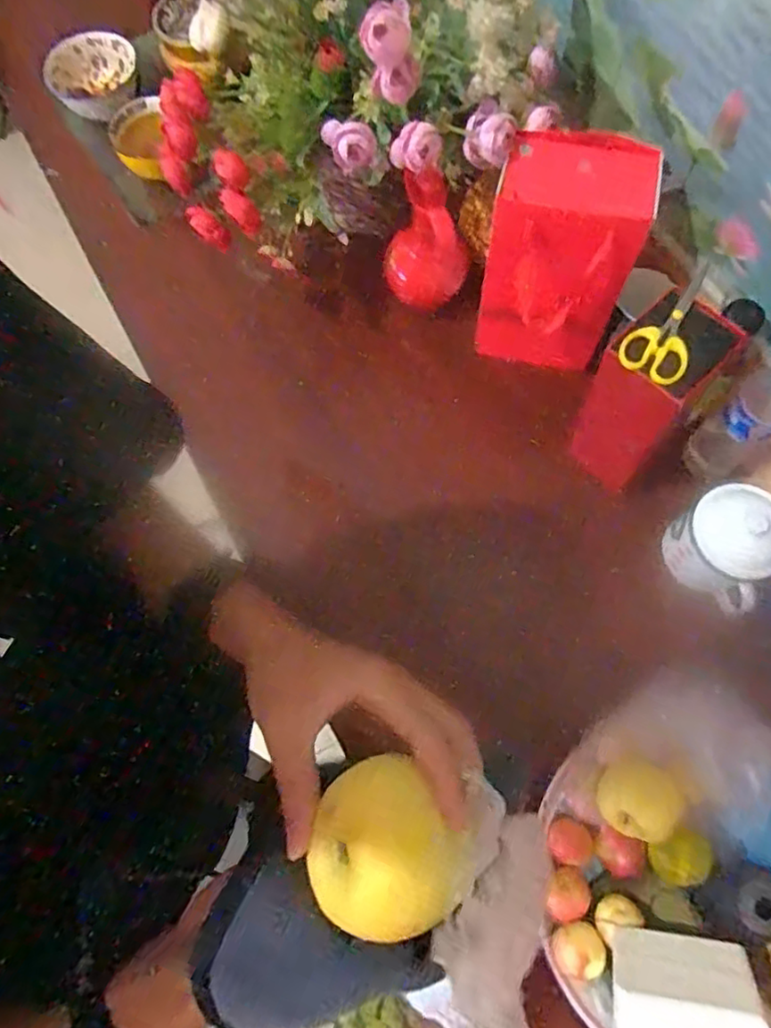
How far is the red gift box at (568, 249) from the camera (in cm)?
71.5
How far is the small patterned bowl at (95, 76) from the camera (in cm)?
96.3
